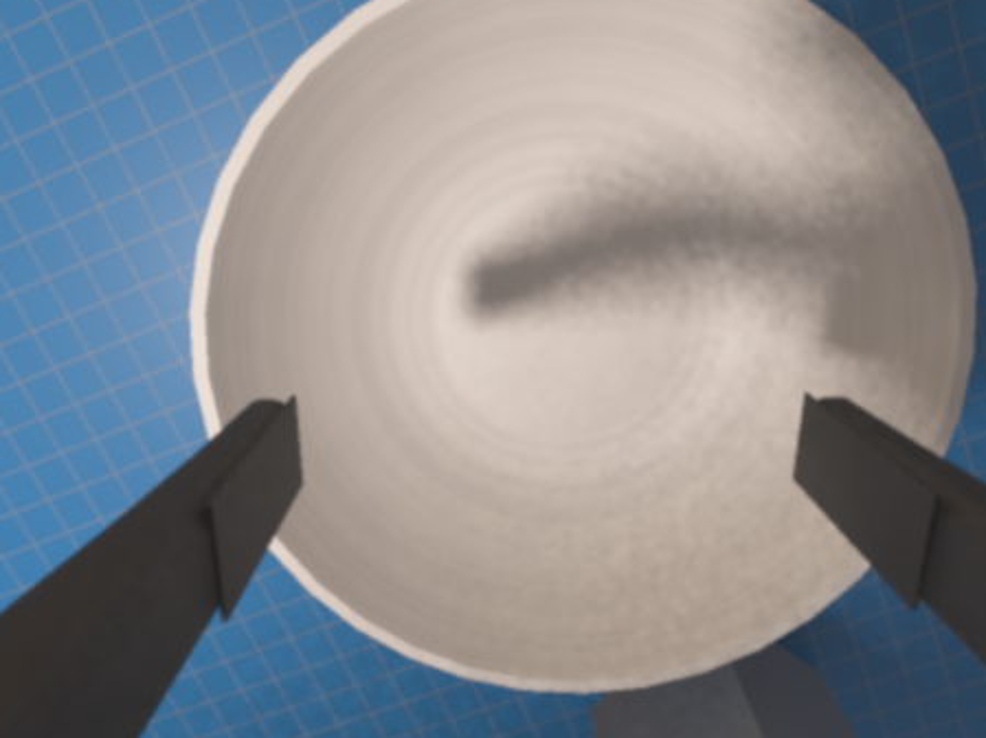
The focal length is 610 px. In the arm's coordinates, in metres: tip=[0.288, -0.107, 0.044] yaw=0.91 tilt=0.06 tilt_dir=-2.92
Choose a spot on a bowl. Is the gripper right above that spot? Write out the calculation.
Bowl: pixel (580, 306)
Going straight down, the gripper lands at: (538, 328)
Error right in the picture ≈ 0.011 m
Error up in the picture ≈ 0.006 m
Picture right, in the arm's axes = (cos(yaw), sin(yaw)) = (cos(0.91), sin(0.91)) = (0.614, 0.790)
Picture up, in the arm's axes = (-sin(yaw), cos(yaw)) = (-0.790, 0.614)
Move = error right × picture right + error up × picture up = 0.011 × (0.614, 0.790) + 0.006 × (-0.790, 0.614) = (0.002, 0.012) m
Target = tip + move = (0.288, -0.107) + (0.002, 0.012) = (0.290, -0.095) m
Length of the move = √(0.002² + 0.012²) = 0.012 m
Lined up (within 0.02 m)? 0.012 < 0.02, so yes
